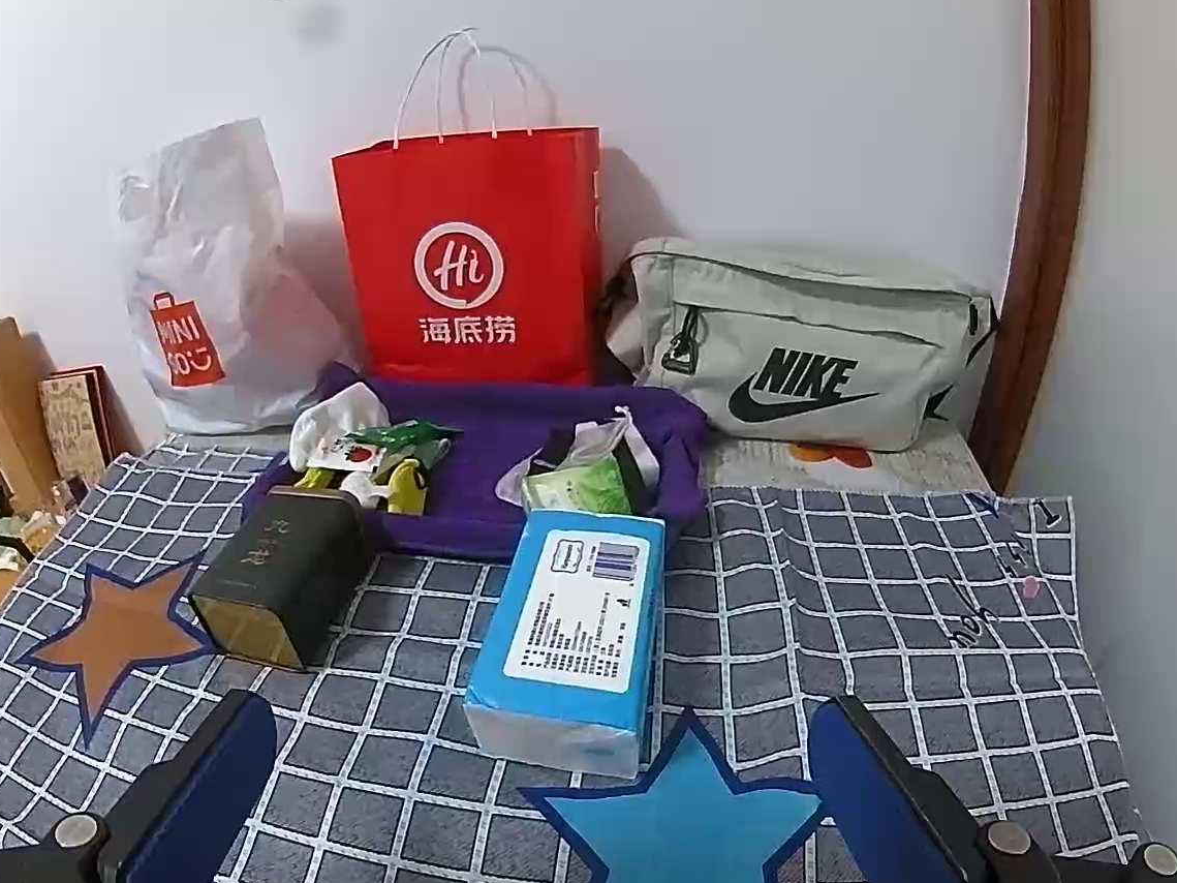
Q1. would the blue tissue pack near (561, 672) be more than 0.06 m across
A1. Yes.

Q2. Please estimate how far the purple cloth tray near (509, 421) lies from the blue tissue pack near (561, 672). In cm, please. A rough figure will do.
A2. Roughly 34 cm.

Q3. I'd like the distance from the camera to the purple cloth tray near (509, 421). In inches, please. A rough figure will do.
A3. Roughly 24 in.

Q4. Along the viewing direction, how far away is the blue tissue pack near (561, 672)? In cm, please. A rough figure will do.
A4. Roughly 32 cm.

